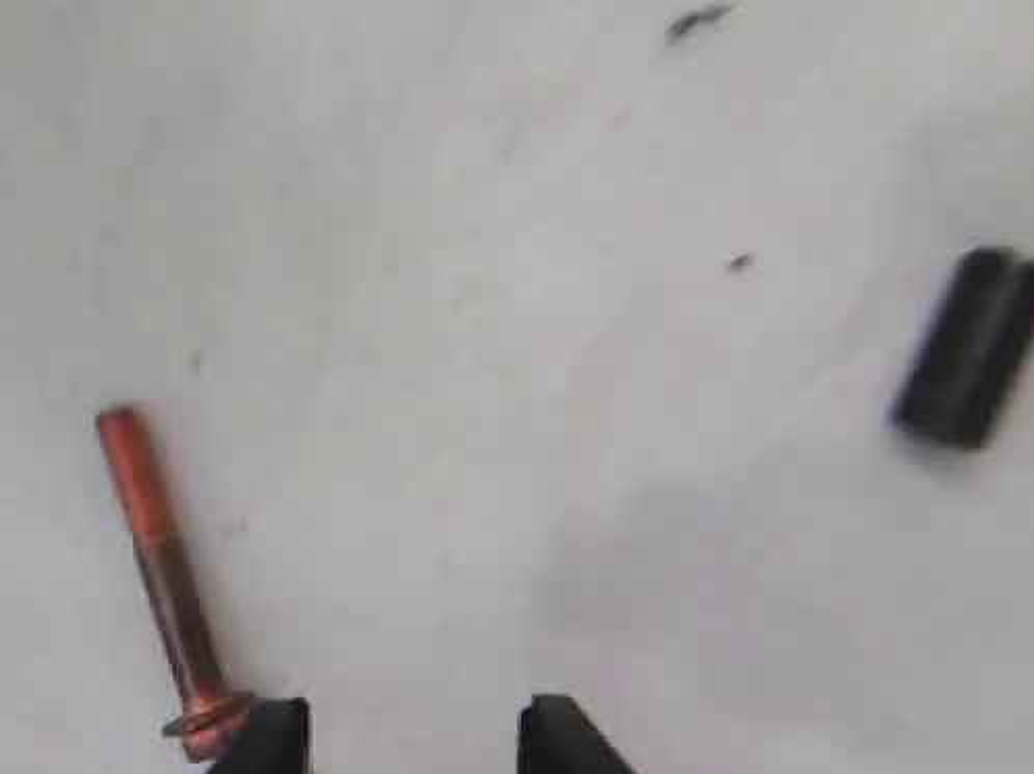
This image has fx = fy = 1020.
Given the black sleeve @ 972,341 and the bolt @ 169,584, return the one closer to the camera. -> the black sleeve
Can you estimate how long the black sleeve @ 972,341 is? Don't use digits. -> thirty-six millimetres
